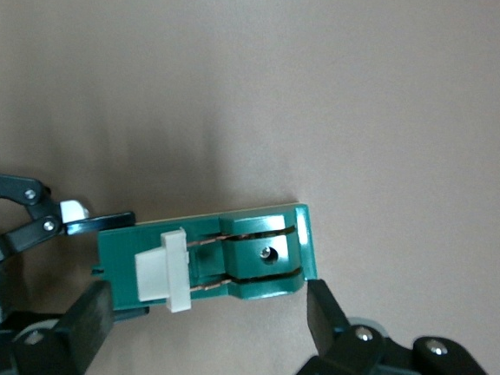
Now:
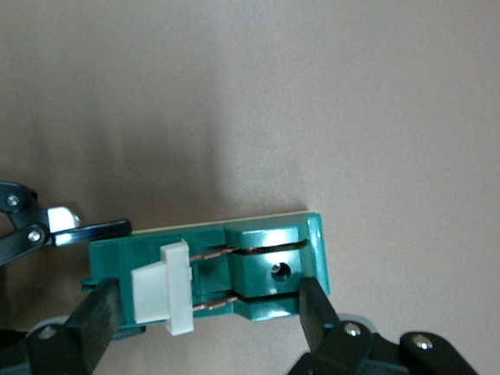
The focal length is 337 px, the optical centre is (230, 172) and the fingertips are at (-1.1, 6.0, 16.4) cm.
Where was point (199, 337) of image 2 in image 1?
[198, 318]
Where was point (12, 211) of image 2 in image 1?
[29, 203]
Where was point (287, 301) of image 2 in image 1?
[276, 282]
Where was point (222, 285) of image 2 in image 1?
[217, 269]
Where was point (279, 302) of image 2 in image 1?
[269, 283]
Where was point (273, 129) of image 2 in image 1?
[265, 128]
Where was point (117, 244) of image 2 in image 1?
[123, 233]
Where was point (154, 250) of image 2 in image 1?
[155, 237]
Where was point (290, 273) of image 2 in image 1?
[278, 257]
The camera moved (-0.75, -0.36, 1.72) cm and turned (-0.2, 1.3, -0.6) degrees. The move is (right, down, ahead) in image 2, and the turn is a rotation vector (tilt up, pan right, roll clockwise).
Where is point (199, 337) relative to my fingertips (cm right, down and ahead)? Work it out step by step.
Match in image 1: (198, 318)
Lens distortion: small
With the camera's turn undone = (198, 318) rotated by (0.2, -1.3, 0.6) degrees = (189, 317)
Disparity in y = 317 - 337 = -20 px
Pixels from centre = 317 - 172 = 145 px
Depth = (focal length × move down - pixels from centre × move ahead) / disparity = (337 × (-0.36) - 145 × 1.72) / (-20) = (-121.32 - 249.4) / (-20) = -370.72 / (-20) = 18.5 cm
Right of the camera = (x - centre x) × depth / focal length = (199 - 230) × 18.5 / 337 = -1.7 cm
Down from the camera = (y - centre y) × depth / focal length = (337 - 172) × 18.5 / 337 = 9.1 cm
From the fingertips = (right, down, depth) - fingertips = (-1.7, 9.1, 18.5) - (-1.1, 6.0, 16.4) = (-0.6, 3.1, 2.1) cm
Between the fingers? no
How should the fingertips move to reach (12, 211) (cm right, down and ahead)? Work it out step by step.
Match in image 1: (29, 203)
Lens distortion: small
With the camera's turn undone = (29, 203) rotated by (0.2, -1.3, 0.6) degrees = (18, 200)
Disparity in y = 200 - 211 = -11 px
Pixels from centre = 200 - 172 = 28 px
Depth = (focal length × move down - pixels from centre × move ahead) / disparity = (337 × (-0.36) - 28 × 1.72) / (-11) = (-121.32 - 48.16) / (-11) = -169.48 / (-11) = 15.4 cm
Right of the camera = (x - centre x) × depth / focal length = (12 - 230) × 15.4 / 337 = -10.0 cm
Down from the camera = (y - centre y) × depth / focal length = (211 - 172) × 15.4 / 337 = 1.8 cm
From the fingertips = (right, down, depth) - fingertips = (-10.0, 1.8, 15.4) - (-1.1, 6.0, 16.4) = (-8.9, -4.2, -1.0) cm
Between the fingers? no
